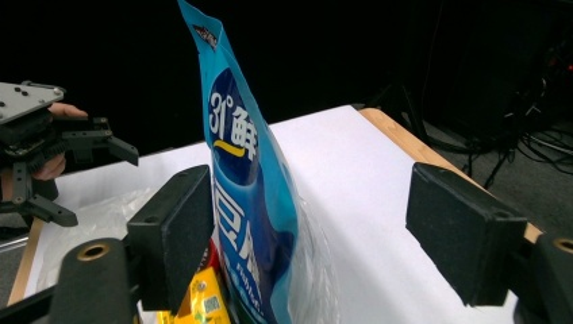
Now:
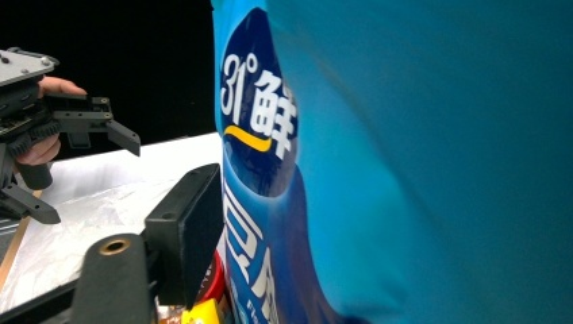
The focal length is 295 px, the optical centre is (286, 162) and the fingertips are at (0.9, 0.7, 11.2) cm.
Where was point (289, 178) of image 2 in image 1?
[256, 172]
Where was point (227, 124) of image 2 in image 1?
[215, 139]
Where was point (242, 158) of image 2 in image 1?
[227, 162]
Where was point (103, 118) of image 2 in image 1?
[104, 135]
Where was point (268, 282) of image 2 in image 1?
[249, 245]
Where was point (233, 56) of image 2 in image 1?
[216, 94]
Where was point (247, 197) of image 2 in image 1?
[232, 188]
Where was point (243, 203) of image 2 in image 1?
[230, 192]
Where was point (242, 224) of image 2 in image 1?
[230, 208]
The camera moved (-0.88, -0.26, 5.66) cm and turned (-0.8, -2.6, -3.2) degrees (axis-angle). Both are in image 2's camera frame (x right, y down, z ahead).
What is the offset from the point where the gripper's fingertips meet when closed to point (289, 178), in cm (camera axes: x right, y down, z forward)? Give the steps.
Match in image 1: (256, 172)
Lens distortion: small
Without the rotation = (256, 172) rotated by (0.8, 2.6, 3.2) degrees = (269, 167)
Shift in x = 269 - 289 = -20 px
Pixels from centre = 269 - 286 = -17 px
Depth = (focal length × move right - pixels from centre × move ahead) / shift = (295 × (-0.88) - (-17) × 5.66) / (-20) = (-259.6 - (-96.22)) / (-20) = -163.38 / (-20) = 8.2 cm
Right of the camera = (x - centre x) × depth / focal length = (289 - 286) × 8.2 / 295 = 0.1 cm
Down from the camera = (y - centre y) × depth / focal length = (178 - 162) × 8.2 / 295 = 0.4 cm
From the fingertips = (right, down, depth) - fingertips = (0.1, 0.4, 8.2) - (0.9, 0.7, 11.2) = (-0.8, -0.3, -3.0) cm
Is that point where the fingertips would close? maybe
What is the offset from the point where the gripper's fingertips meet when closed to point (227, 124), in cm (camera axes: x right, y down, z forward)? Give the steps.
Match in image 1: (215, 139)
Lens distortion: small
Without the rotation = (215, 139) rotated by (0.8, 2.6, 3.2) degrees = (230, 132)
Shift in y = 132 - 124 = 8 px, too small to triangulate
Estimated depth ≈ 12.0 cm
Right of the camera = (x - centre x) × depth / focal length = (227 - 286) × 12.0 / 295 = -2.4 cm
Down from the camera = (y - centre y) × depth / focal length = (124 - 162) × 12.0 / 295 = -1.5 cm
From the fingertips = (right, down, depth) - fingertips = (-2.4, -1.5, 12.0) - (0.9, 0.7, 11.2) = (-3.3, -2.2, 0.8) cm
Is that point where the fingertips would close? no
